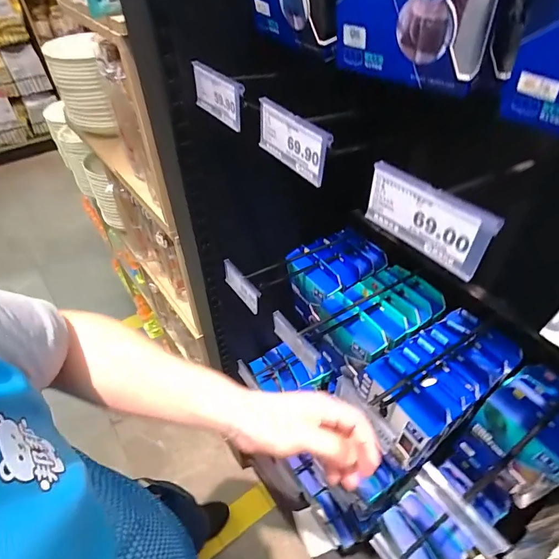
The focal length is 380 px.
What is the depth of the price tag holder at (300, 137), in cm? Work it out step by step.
Edge pixels: (259, 101), (332, 142)
Actual span: about 7.8 cm
Span in the image = sqrt((332 - 259)^2 + (142 - 101)^2) = 84 px
Depth = focal length * actual span / span in the image = 380 * 7.8 / 84 = 35.3 cm
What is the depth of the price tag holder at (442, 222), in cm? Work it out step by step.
Edge pixels: (371, 185), (486, 252)
Actual span: about 9.7 cm
Span in the image = sqrt((486 - 371)^2 + (252 - 185)^2) = 133 px
Depth = focal length * actual span / span in the image = 380 * 9.7 / 133 = 27.7 cm
